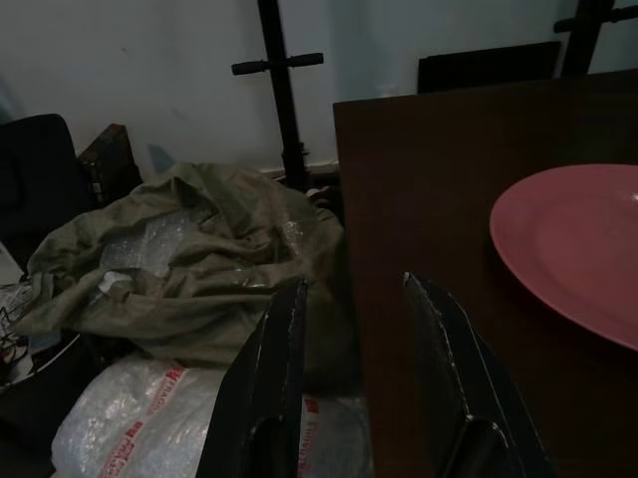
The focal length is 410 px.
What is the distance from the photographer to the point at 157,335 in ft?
2.639

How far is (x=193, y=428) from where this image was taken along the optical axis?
0.708 metres

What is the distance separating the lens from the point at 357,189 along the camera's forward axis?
45.0 cm

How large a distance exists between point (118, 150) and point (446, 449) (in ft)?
4.986

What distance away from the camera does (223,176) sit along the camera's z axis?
100.0 centimetres

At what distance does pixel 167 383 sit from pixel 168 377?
0.042 ft

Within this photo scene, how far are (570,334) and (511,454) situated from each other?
0.857ft

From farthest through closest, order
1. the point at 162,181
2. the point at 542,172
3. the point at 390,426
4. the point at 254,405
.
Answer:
the point at 162,181, the point at 542,172, the point at 390,426, the point at 254,405

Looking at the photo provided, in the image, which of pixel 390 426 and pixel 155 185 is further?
pixel 155 185

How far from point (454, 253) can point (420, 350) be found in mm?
275

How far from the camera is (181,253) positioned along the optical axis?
0.861m

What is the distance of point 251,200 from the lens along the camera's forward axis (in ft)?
3.237

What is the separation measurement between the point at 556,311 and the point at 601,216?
14.3 centimetres

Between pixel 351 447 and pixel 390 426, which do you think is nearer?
pixel 390 426

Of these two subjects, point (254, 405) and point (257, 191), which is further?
point (257, 191)

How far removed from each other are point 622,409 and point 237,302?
65.0 cm

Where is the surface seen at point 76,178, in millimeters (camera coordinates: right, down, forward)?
(-751, -190, 1238)

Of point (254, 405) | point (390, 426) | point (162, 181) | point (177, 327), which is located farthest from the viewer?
point (162, 181)

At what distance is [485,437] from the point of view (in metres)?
0.067

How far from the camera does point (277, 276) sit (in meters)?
0.823

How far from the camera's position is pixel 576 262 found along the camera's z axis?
1.060 ft

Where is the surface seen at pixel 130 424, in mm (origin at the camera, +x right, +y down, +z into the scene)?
(-372, 358, 787)

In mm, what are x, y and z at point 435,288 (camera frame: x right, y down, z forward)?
(27, 11, 95)
